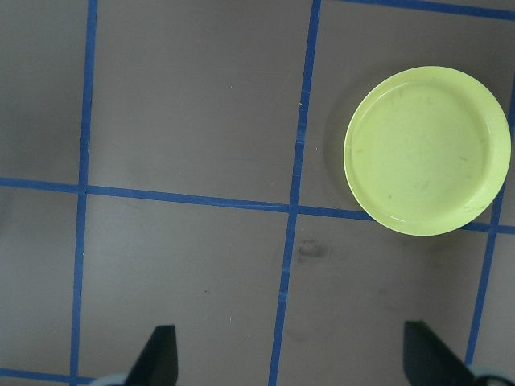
Operator: Set the gripper width for the yellow plate at <426, 149>: how wide is it?
Robot: about 0.185 m
Operator: Work out how far the yellow plate at <426, 149> is from the camera's viewpoint.
Robot: about 0.422 m
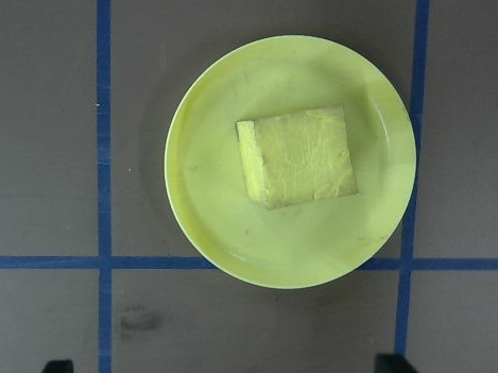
Operator: Set the gripper width for the yellow block at <296, 156>: how wide is it?
Robot: about 0.076 m
Operator: Work out how far the yellow plate at <213, 196> is from the camera's viewpoint.
Robot: about 0.371 m
